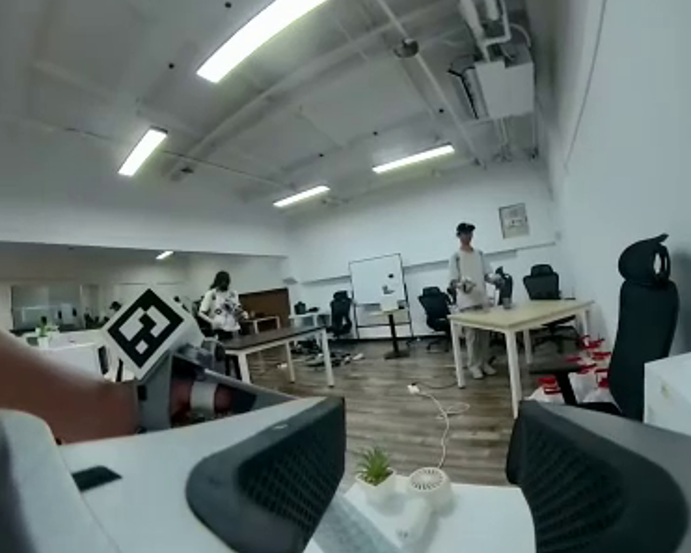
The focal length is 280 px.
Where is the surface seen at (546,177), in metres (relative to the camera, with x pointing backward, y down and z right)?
(-3.689, -1.677, 3.265)

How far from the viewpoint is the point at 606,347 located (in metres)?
1.553

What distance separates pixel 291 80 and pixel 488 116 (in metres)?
2.278

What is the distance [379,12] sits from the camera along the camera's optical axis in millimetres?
2023

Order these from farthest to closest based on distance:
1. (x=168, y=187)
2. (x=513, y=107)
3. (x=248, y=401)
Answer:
(x=168, y=187), (x=513, y=107), (x=248, y=401)

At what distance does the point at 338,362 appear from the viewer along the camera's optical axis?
467.1cm

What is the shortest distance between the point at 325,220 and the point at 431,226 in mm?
2508

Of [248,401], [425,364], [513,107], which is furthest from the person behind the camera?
[425,364]

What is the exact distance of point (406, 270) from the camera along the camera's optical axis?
211.54 inches

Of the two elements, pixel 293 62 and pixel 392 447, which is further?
pixel 293 62

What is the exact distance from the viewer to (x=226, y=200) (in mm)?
5796

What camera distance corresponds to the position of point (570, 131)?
5.507 feet

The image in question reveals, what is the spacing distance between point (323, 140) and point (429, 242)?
2.587 metres

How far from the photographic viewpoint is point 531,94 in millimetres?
2052

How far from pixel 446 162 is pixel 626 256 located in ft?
14.247

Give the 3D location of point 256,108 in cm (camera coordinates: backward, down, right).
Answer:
(-337.4, -211.3, -124.6)

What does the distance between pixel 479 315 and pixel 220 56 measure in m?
3.039

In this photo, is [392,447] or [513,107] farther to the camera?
[513,107]

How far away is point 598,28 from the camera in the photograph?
2.167ft

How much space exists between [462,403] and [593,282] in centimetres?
165.6

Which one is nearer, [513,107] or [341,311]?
[513,107]

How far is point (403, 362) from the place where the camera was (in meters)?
4.054

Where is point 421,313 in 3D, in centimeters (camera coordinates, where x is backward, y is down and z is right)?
(-522.8, 73.1, 143.7)
